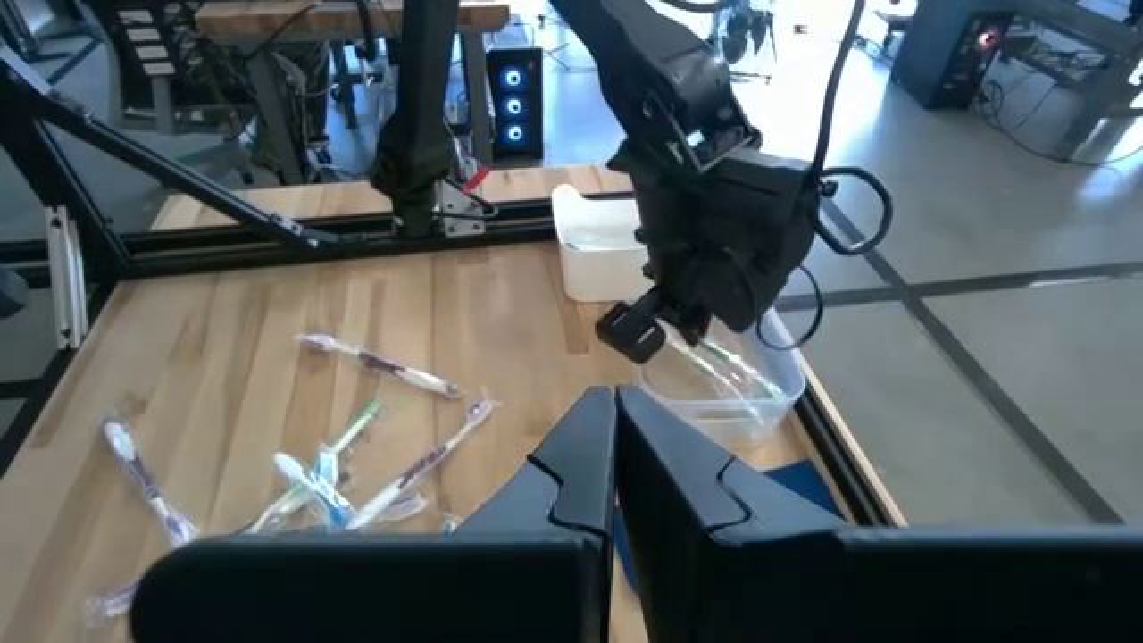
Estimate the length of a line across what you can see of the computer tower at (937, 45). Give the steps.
Real size ≈ 43.1 cm
Edge pixels: (908, 32), (986, 67)
Size in the image = √((986 - 908)² + (67 - 32)²) = 85 px
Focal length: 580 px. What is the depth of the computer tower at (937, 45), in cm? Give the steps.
Depth = focal length · real size / size in the image = 580 · 43.1 / 85 = 294.1 cm
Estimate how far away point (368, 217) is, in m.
0.765
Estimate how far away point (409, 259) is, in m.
0.733
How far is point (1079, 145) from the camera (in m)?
2.644
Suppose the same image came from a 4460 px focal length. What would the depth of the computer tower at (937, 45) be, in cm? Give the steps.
Depth = focal length · real size / size in the image = 4460 · 43.1 / 85 = 2261.5 cm
